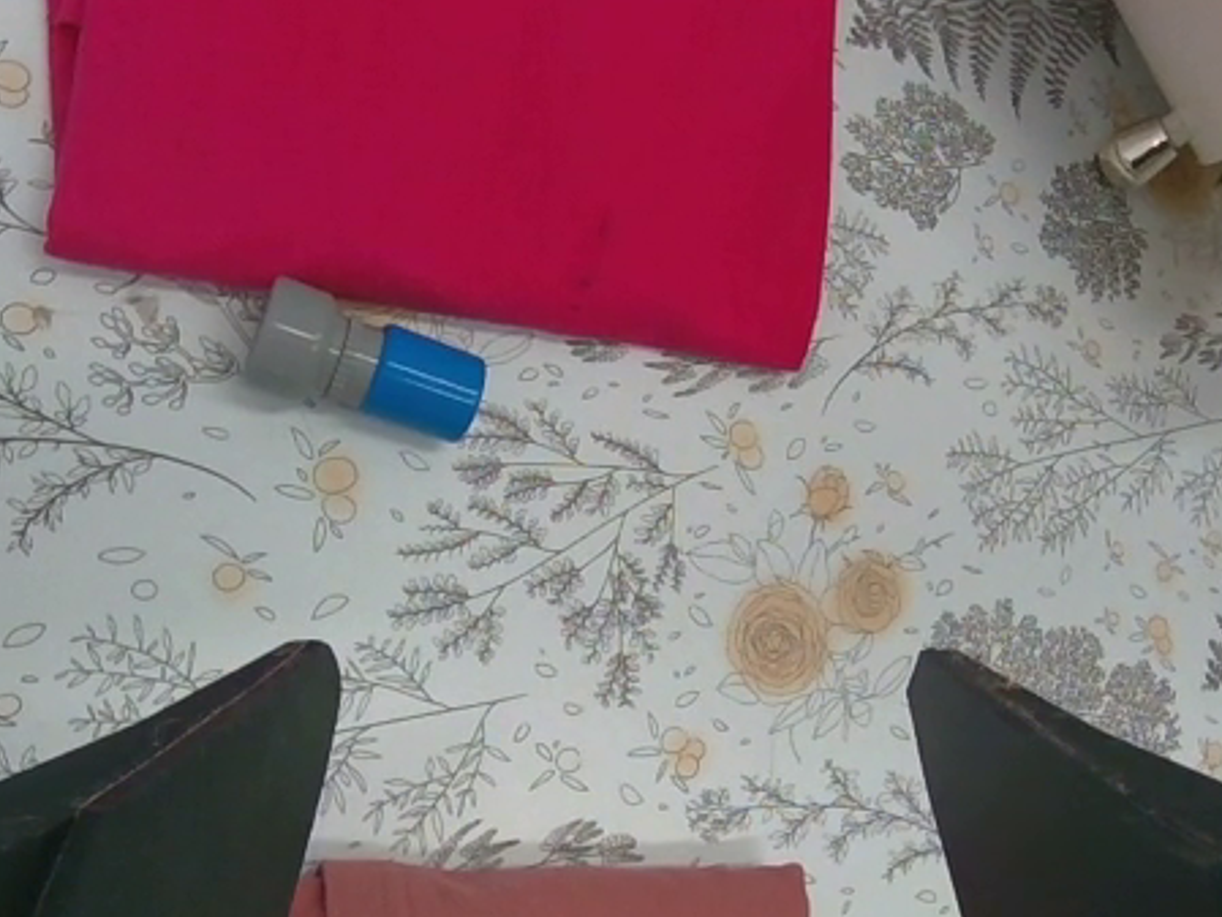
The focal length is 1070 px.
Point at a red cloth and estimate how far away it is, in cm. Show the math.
Location: (529, 102)
Edge pixels: (58, 122), (828, 122)
Size in the image = 828 - 58 = 770 px
Real size ≈ 24.5 cm
Distance from the camera = focal length · real size / size in the image = 1070 · 24.5 / 770 = 34.0 cm
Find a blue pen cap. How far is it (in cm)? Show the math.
Location: (425, 387)
Edge pixels: (378, 368), (481, 403)
Size in the image = √((481 - 378)² + (403 - 368)²) = 109 px
Real size ≈ 3.1 cm
Distance from the camera = focal length · real size / size in the image = 1070 · 3.1 / 109 = 30.4 cm
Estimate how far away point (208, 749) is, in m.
0.11
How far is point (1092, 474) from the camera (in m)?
0.43
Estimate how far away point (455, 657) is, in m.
0.33
